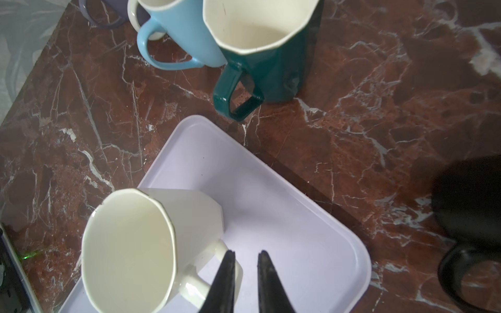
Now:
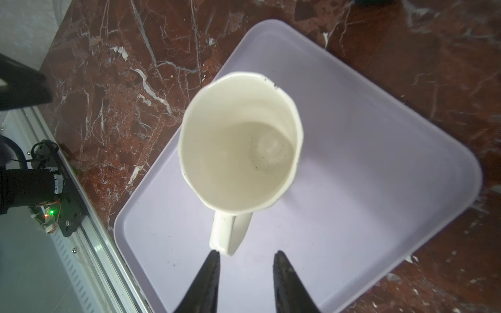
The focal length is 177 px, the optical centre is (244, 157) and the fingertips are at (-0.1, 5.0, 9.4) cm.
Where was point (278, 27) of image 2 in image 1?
[202, 121]
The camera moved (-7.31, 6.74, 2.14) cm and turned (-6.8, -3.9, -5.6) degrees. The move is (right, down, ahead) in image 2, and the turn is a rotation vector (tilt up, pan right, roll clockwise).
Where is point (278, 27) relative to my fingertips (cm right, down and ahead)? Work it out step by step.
Same point in image 1: (202, 121)
Lens distortion: small, but non-square pixels can throw off triangulation
Depth ≈ 21.2 cm
Right of the camera ≈ 4.2 cm
Down from the camera ≈ -14.7 cm
From the fingertips = (right, down, depth) - fingertips = (4.2, -14.7, 21.2) - (-0.1, 5.0, 9.4) = (4.3, -19.7, 11.8) cm
Between the fingers? no
